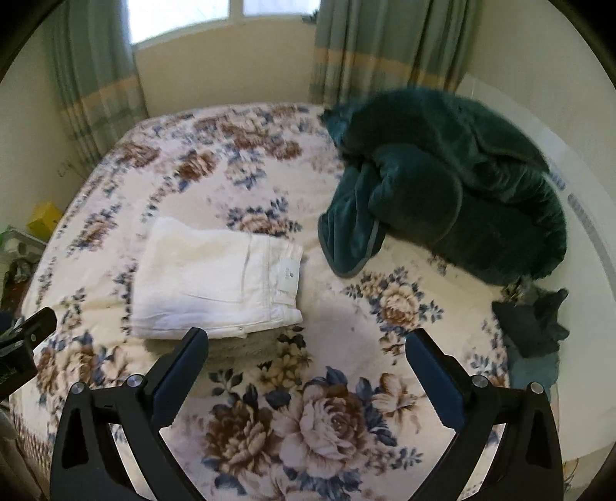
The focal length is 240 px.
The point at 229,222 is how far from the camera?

22.6 in from the camera.

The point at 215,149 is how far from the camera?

30.0 in from the camera.

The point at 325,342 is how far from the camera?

17.2 in from the camera.

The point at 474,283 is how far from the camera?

21.0 in from the camera.

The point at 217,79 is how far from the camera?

40.8 in from the camera.

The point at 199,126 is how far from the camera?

34.9 in from the camera.

